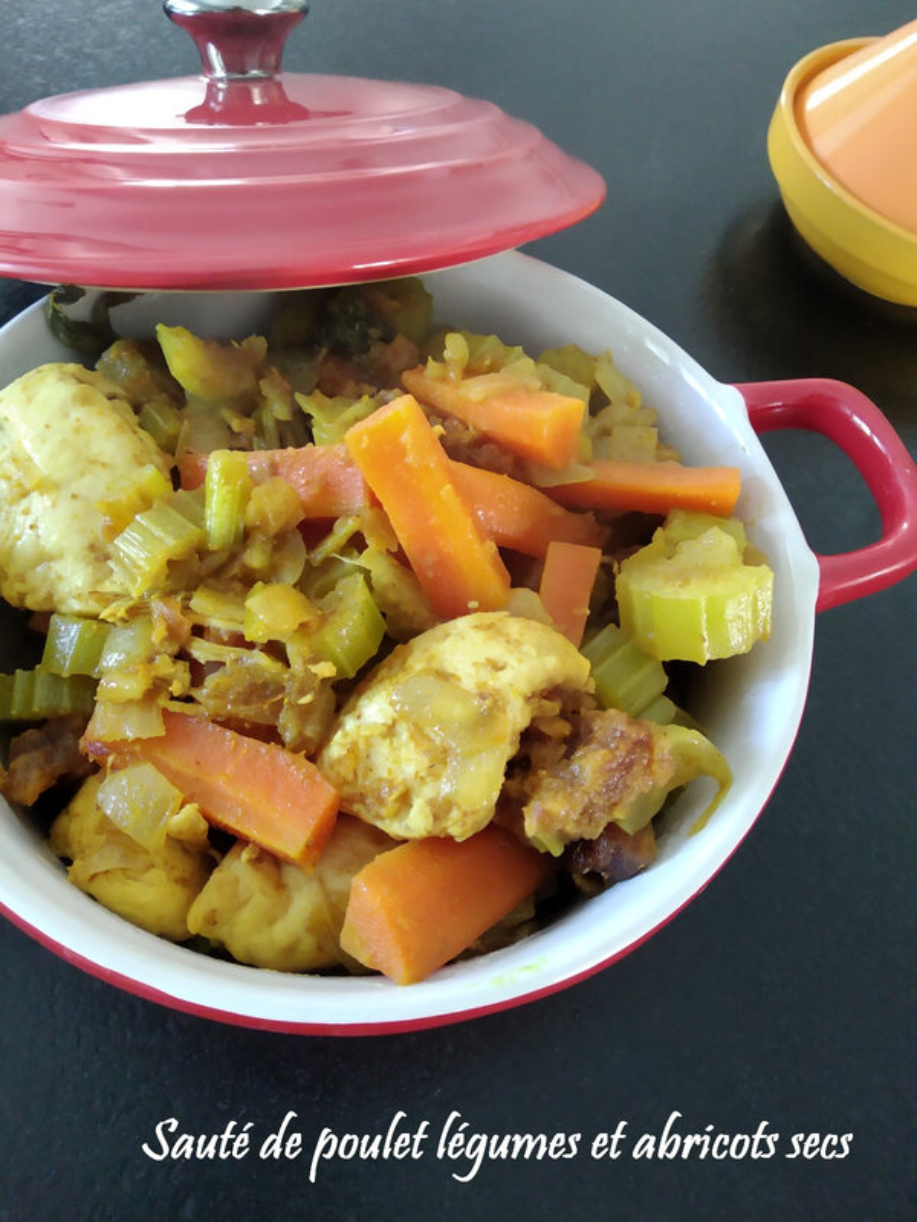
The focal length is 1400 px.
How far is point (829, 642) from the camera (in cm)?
33.7
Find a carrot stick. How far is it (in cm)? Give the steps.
Position in the image: (242, 784)
Opposite edges: (86, 744), (330, 830)
Apparent size = √((330 − 86)² + (830 − 744)²) = 259 px
Actual size ≈ 4.7 cm
Depth = focal length × actual size ÷ apparent size = 1400 × 4.7 ÷ 259 = 25.4 cm
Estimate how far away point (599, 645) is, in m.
0.278
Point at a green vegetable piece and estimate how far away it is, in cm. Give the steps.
Position in the image: (694, 596)
Opposite edges: (616, 588), (771, 604)
Apparent size = √((771 − 616)² + (604 − 588)²) = 156 px
Actual size ≈ 3.0 cm
Depth = focal length × actual size ÷ apparent size = 1400 × 3.0 ÷ 156 = 26.9 cm
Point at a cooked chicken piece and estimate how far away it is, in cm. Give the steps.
Position in the image: (450, 721)
Opposite edges: (349, 810), (554, 630)
Apparent size = √((554 − 349)² + (810 − 630)²) = 273 px
Actual size ≈ 4.9 cm
Depth = focal length × actual size ÷ apparent size = 1400 × 4.9 ÷ 273 = 25.1 cm
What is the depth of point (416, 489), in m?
0.269
